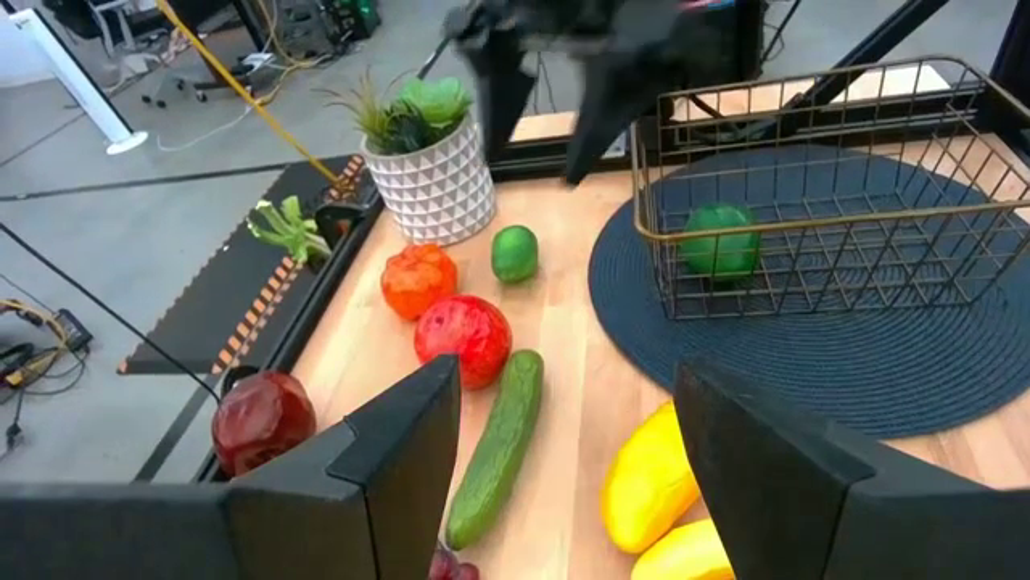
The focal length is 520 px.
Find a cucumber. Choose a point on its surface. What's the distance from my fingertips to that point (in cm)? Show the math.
Where the fingertips would meet: pixel (567, 386), depth ~ 11.0 cm
Cucumber: pixel (485, 490), depth ~ 35.6 cm
Ahead = object depth - fingertip depth = 35.6 - 11.0 = 24.6 cm
Right of the fingertips ~ -3.3 cm
Down from the fingertips ~ 11.5 cm
Total distance = sqrt(ahead**2 + right**2 + down**2) = sqrt(24.6**2 + (-3.3)**2 + 11.5**2) = 27.4 cm
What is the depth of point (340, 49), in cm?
450.0
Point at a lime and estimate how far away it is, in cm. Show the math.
Location: (512, 252)
Edges: (514, 226), (514, 281)
Apparent size = 281 - 226 = 55 px
Physical size ~ 5.6 cm
Depth = focal length * physical size / apparent size = 520 * 5.6 / 55 = 52.9 cm
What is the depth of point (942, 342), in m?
0.39
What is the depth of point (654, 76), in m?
0.28
